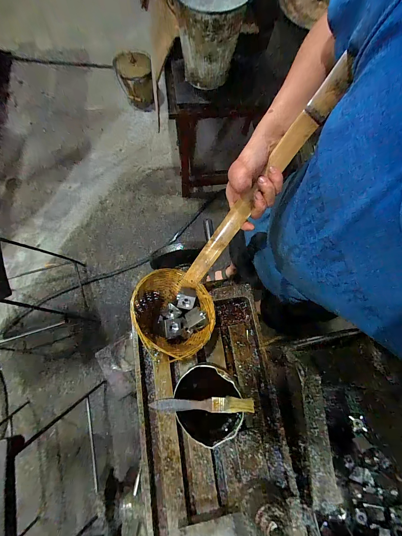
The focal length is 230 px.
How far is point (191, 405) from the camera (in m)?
0.345
